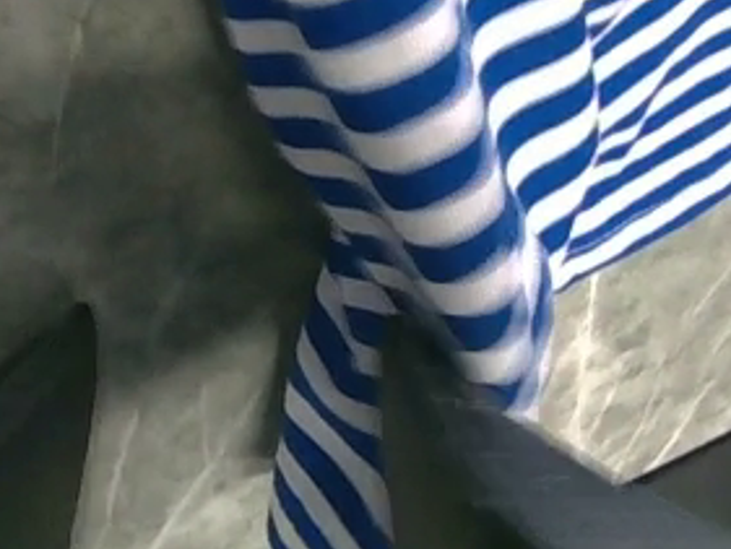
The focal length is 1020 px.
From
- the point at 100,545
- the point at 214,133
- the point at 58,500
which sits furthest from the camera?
the point at 100,545

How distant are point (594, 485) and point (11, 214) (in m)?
0.08

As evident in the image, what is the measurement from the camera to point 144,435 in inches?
6.63

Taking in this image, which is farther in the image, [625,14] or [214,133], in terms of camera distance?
[625,14]

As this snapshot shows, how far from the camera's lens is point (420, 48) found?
0.11m

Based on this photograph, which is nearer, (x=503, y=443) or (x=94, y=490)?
(x=503, y=443)

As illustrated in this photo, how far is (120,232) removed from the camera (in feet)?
0.48

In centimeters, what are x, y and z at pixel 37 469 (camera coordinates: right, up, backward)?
(-3.7, -2.2, -11.3)

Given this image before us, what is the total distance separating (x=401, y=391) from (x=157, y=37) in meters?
0.06

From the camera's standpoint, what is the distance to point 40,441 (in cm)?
11.3

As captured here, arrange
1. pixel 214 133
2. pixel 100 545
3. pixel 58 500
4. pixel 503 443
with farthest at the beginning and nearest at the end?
pixel 100 545
pixel 214 133
pixel 58 500
pixel 503 443

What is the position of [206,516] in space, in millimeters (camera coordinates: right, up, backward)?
(-30, -45, -189)

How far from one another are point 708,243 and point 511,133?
0.12 meters

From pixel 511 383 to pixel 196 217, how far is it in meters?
0.05

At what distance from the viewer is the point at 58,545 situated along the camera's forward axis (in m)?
0.13

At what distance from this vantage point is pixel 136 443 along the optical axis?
168 mm

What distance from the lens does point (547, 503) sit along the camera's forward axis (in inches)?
3.36

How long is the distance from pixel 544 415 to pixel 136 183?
0.464ft

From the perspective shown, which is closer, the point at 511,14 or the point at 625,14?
the point at 511,14

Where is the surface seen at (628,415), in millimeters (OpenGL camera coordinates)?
(70, -38, -284)

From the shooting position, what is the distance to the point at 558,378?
25.0cm

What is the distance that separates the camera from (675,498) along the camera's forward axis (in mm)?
331
